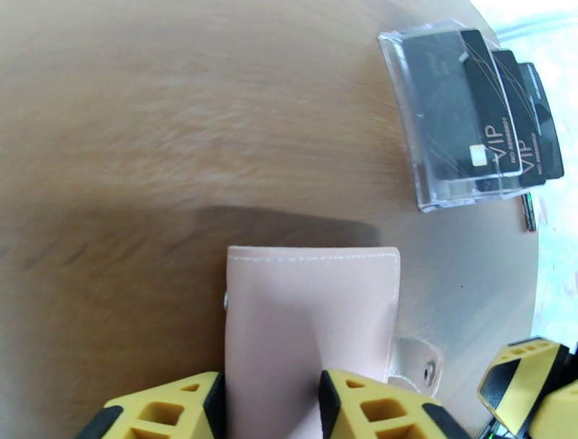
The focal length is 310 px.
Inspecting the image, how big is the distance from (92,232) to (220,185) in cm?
4.1

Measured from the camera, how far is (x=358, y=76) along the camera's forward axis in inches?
5.00

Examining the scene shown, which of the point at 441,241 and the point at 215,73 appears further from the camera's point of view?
the point at 441,241

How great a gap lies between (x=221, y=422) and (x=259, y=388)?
0.020 meters

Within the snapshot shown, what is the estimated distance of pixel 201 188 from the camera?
0.089 meters

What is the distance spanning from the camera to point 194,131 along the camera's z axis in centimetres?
8.8

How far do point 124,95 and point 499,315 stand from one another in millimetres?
342

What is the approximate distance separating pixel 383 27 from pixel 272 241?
148 mm

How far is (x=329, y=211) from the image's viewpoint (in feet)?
0.373

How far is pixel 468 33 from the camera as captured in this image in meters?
0.115

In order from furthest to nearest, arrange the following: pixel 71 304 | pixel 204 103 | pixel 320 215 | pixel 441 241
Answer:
pixel 441 241, pixel 320 215, pixel 204 103, pixel 71 304

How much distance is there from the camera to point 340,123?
11.9 cm

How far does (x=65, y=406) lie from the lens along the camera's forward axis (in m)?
0.062

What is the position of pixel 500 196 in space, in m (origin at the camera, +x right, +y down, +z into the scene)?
(0.119, -0.017, 0.128)

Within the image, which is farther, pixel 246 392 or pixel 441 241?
pixel 441 241

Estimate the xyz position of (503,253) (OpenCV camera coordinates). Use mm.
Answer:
(226, 25, 236)

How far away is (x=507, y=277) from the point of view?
0.810 ft

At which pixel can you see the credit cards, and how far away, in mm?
[469,123], 127 mm

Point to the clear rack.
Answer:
[396, 65]
